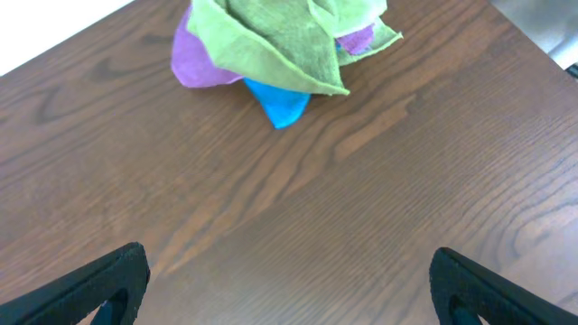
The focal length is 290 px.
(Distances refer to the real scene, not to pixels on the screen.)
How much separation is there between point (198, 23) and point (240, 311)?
0.916 feet

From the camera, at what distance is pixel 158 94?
36.7 cm

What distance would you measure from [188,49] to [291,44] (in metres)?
0.118

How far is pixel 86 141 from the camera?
359 millimetres

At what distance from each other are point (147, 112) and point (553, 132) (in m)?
0.462

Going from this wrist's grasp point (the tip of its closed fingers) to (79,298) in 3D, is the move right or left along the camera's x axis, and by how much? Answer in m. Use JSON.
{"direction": "left", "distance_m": 0.047}

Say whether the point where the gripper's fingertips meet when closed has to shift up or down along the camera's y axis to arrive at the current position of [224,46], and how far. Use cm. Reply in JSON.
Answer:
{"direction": "up", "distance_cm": 14.1}

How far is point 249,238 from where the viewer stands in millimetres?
312

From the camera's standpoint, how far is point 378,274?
0.292 m

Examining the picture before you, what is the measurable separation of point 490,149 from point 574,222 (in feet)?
0.332

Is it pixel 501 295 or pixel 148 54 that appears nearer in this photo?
pixel 501 295

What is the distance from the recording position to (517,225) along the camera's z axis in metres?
0.292

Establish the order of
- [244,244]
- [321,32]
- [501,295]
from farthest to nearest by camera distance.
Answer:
[244,244]
[321,32]
[501,295]

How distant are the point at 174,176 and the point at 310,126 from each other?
16.6 centimetres

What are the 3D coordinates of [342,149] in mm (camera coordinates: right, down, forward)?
(63, -13, 327)

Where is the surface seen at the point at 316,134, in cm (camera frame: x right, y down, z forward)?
(3.4, -3.1, 33.4)

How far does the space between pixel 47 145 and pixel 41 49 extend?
0.470 ft

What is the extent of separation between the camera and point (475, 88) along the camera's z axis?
33.1cm

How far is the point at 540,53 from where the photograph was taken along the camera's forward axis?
334 millimetres

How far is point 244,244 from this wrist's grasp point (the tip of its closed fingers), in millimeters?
227

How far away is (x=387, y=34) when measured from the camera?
34.9cm

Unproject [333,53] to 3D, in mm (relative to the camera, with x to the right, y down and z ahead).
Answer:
(49, -111, 303)

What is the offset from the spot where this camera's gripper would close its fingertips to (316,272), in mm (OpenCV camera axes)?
(31, 78, 203)

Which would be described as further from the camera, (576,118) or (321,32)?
(576,118)

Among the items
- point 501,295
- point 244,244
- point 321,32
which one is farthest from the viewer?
point 244,244

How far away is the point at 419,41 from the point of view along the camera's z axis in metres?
0.352
